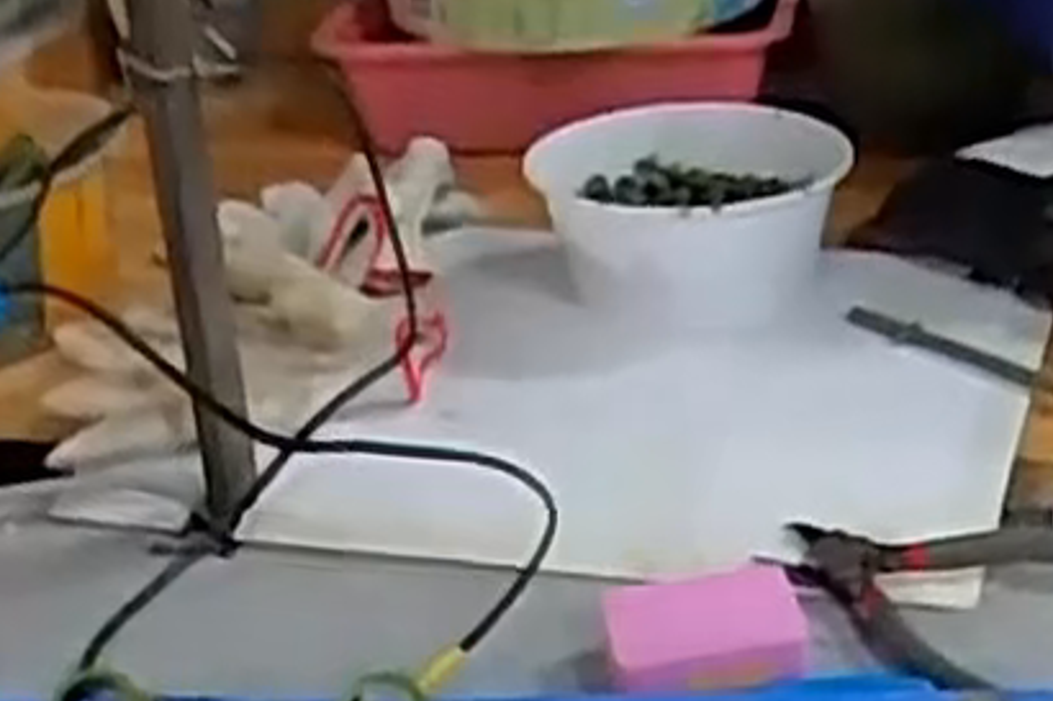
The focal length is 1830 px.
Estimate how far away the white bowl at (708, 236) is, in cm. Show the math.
Endpoints: (523, 169), (851, 169)
Actual span ≈ 18.0 cm
Span in pixels = 851 - 523 = 328 px
Distance = focal length · actual span / span in pixels = 1830 · 18.0 / 328 = 100.4 cm
